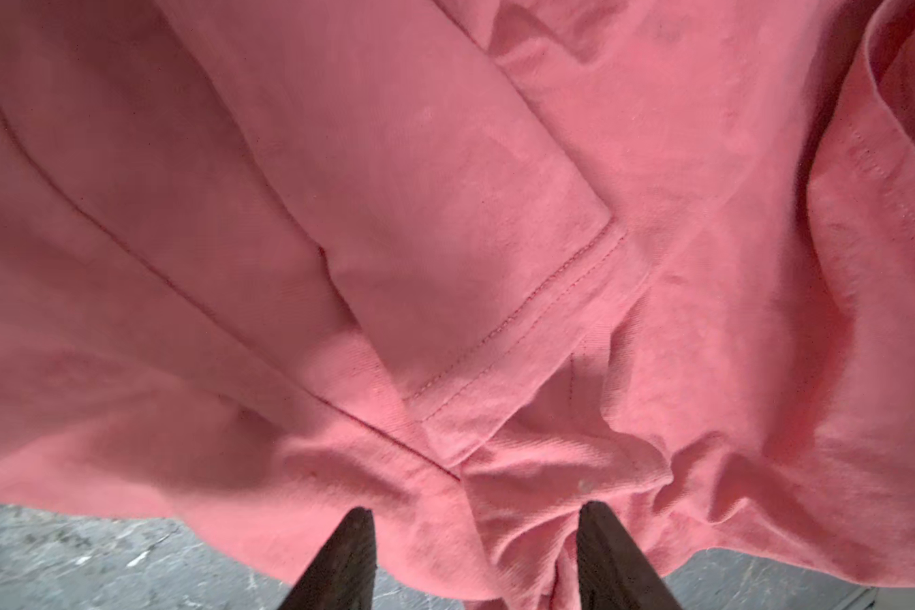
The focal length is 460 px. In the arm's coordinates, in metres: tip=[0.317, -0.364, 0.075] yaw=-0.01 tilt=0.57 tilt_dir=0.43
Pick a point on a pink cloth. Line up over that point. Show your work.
Pink cloth: at (524, 568)
Where the gripper would land: (397, 438)
Offset right in the picture ≈ 0.026 m
Offset up in the picture ≈ -0.032 m
Picture right, in the arm's axes = (cos(yaw), sin(yaw)) = (cos(-0.01), sin(-0.01)) = (1.000, -0.010)
Picture up, in the arm's axes = (-sin(yaw), cos(yaw)) = (0.010, 1.000)
Move = offset right * picture right + offset up * picture up = 0.026 * (1.000, -0.010) + (-0.032) * (0.010, 1.000) = (0.026, -0.032) m
Goal = tip + move = (0.317, -0.364) + (0.026, -0.032) = (0.343, -0.396) m
Distance to move = sqrt(0.026^2 + (-0.032)^2) = 0.041 m
Lined up before moving (within 0.02 m)? 0.041 >= 0.02, so no
